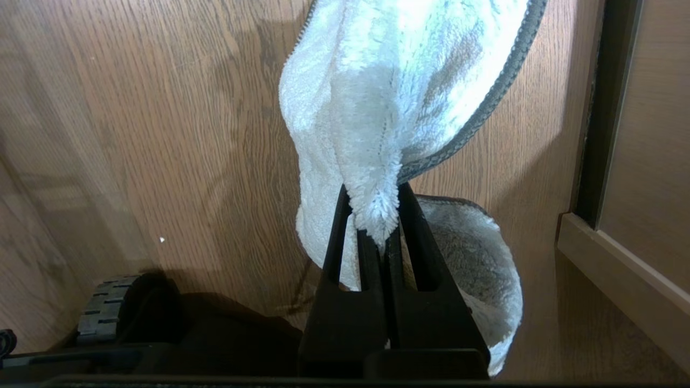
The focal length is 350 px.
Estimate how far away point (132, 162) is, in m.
0.47
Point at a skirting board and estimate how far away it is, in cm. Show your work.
Location: (653, 300)
Endpoints: (616, 305), (652, 267)
Span in the image = sqrt((652 - 616)**2 + (305 - 267)**2) = 52 px
True span ~ 6.4 cm
Distance = focal length * true span / span in the image = 350 * 6.4 / 52 = 43.1 cm
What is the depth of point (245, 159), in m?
0.47
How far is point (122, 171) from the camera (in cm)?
47.1
